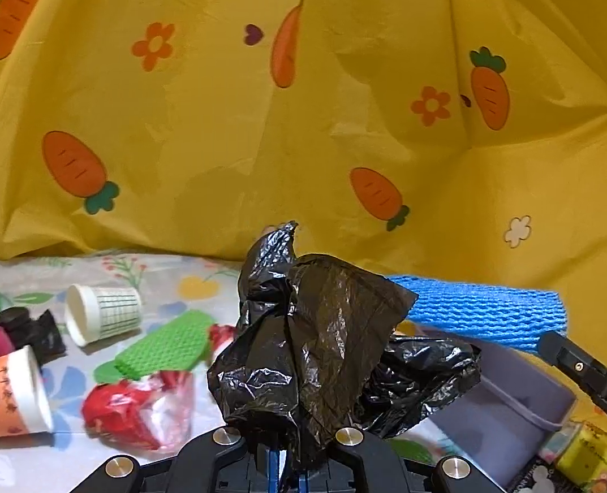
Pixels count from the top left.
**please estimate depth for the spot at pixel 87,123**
Around 438 millimetres.

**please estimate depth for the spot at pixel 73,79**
Around 395 millimetres.

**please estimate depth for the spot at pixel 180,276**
Around 510 millimetres.

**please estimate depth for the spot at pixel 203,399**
Around 300 millimetres.

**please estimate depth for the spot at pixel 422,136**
Around 657 millimetres.

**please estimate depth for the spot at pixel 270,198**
Around 525 millimetres.

